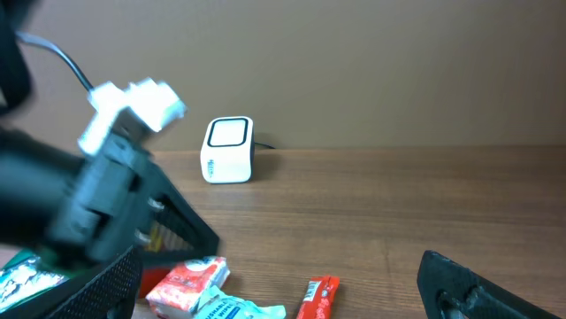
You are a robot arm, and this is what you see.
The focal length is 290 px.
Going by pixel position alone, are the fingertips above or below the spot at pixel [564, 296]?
In the image, the fingertips are above the spot at pixel [564, 296].
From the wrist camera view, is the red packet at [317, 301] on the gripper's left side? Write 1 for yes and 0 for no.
0
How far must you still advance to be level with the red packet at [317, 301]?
12.0 cm.
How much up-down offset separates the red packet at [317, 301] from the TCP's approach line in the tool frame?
Estimate: 16.6 cm down.
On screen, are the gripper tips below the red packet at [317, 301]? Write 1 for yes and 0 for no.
0.
